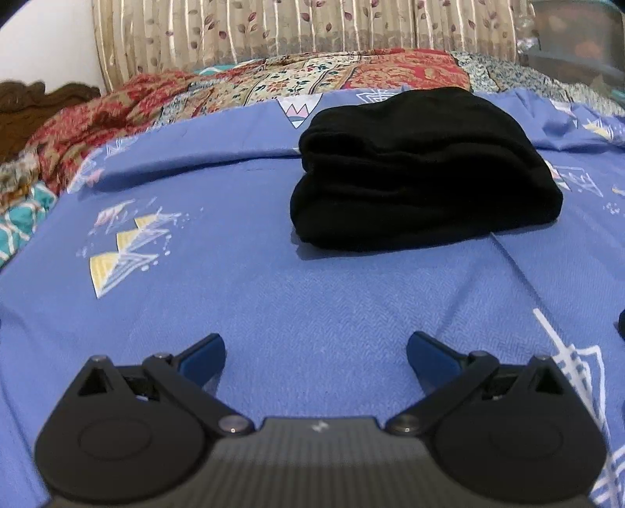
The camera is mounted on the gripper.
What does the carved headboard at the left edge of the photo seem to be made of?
It seems to be made of wood.
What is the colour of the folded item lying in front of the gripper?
The folded item is black.
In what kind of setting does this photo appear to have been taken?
The photo appears to have been taken indoors, on a bed in a bedroom.
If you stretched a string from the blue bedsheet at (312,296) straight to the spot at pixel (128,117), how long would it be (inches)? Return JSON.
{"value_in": 33.1}
